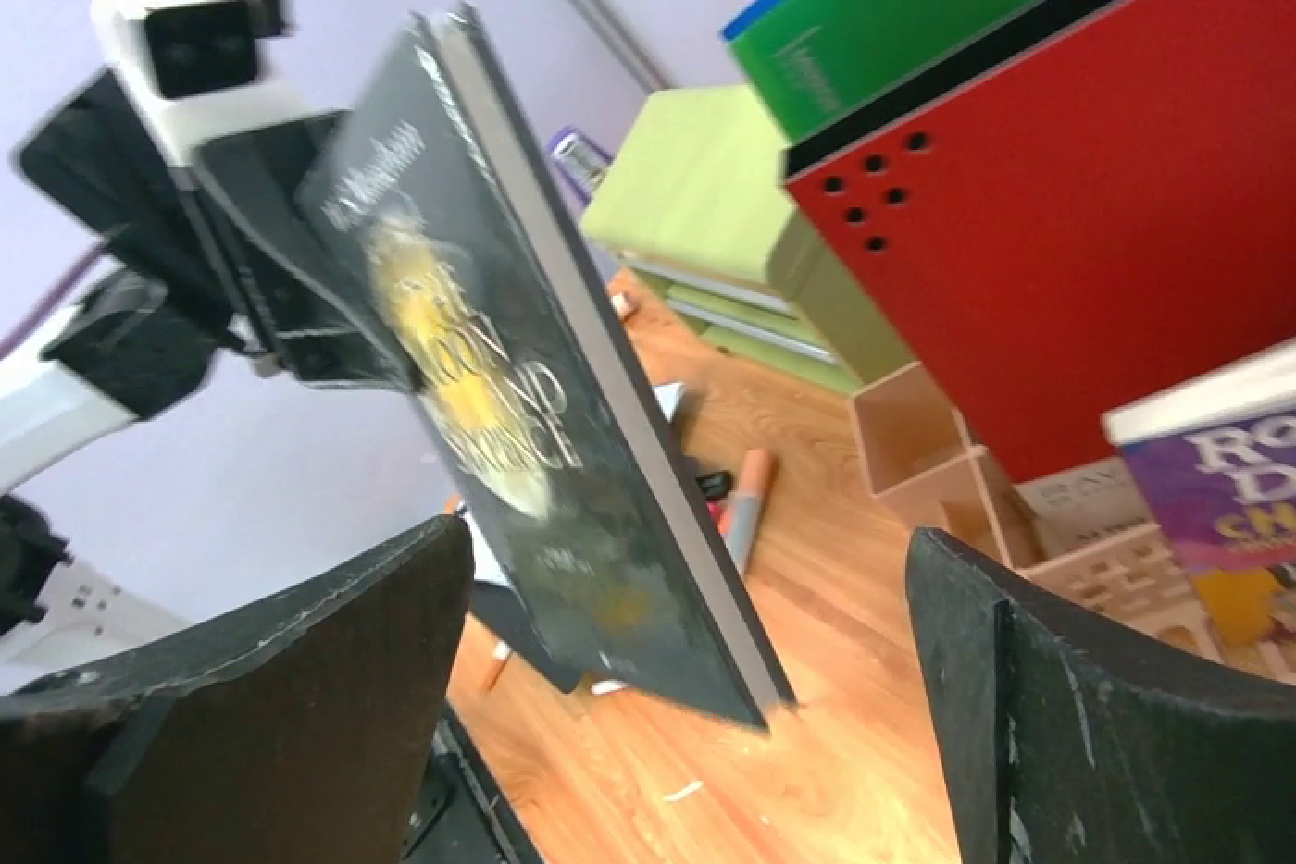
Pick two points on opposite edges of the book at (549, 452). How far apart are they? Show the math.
Physical size ≈ 20.8 cm
Edges: (372, 78), (665, 696)
Size in the image = √((665 − 372)² + (696 − 78)²) = 684 px
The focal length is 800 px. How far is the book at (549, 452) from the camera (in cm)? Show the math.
Distance = focal length × physical size ÷ size in the image = 800 × 20.8 ÷ 684 = 24.3 cm
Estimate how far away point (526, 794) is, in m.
0.630
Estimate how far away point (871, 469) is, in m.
0.480
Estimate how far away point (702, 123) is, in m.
0.616
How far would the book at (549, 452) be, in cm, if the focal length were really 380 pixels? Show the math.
Distance = focal length × physical size ÷ size in the image = 380 × 20.8 ÷ 684 = 11.6 cm
